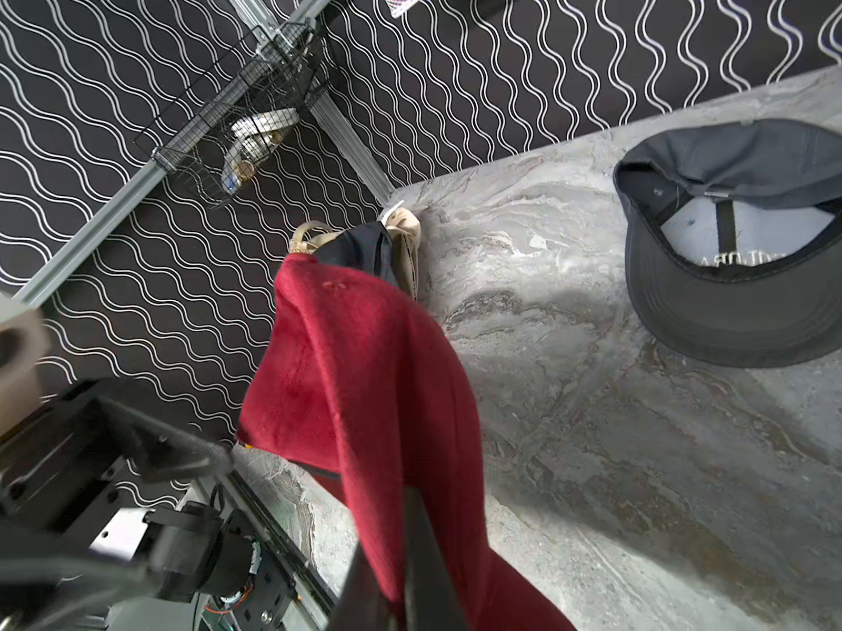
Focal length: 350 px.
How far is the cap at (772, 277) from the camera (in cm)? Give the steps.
Actual size ≈ 22.6 cm
Endpoints: (754, 120), (783, 365)
Size in pixels = √((783 − 754)² + (365 − 120)²) = 247 px
Depth = focal length × actual size ÷ size in pixels = 350 × 22.6 ÷ 247 = 32.0 cm
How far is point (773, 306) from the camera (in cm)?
29.2
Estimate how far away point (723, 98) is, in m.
0.46
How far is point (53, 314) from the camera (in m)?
0.56
